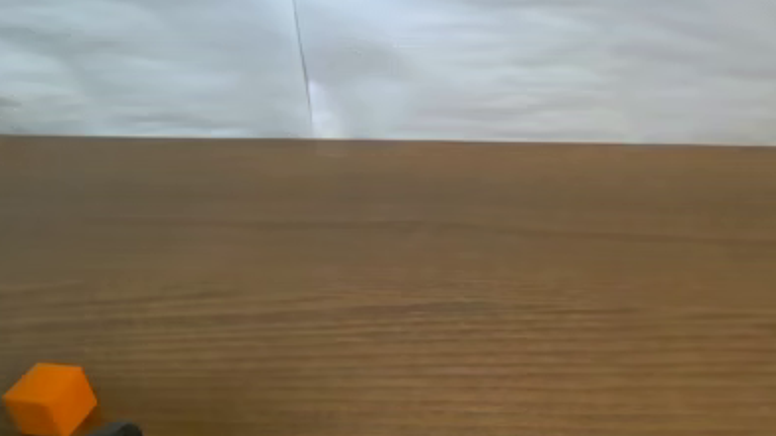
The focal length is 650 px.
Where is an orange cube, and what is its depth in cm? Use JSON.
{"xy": [50, 401], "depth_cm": 31.5}
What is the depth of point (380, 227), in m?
0.493
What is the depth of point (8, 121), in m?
0.678
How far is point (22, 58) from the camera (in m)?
0.637
